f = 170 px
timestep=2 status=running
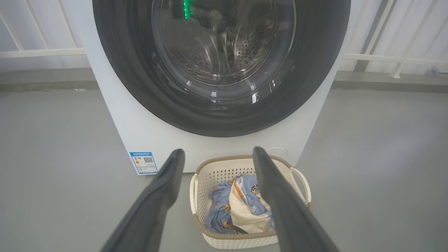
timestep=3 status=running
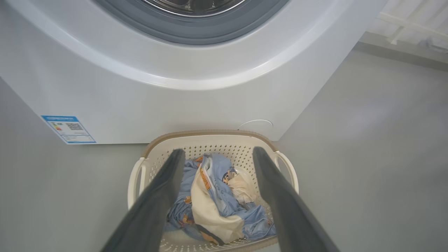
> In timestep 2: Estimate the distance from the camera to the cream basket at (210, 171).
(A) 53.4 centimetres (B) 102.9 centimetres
A
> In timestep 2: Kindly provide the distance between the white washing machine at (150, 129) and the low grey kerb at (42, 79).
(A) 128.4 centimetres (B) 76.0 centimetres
A
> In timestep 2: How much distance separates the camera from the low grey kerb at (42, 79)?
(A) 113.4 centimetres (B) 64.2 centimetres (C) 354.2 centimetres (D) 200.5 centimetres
A
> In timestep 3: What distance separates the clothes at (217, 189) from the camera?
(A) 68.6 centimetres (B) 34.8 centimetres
B
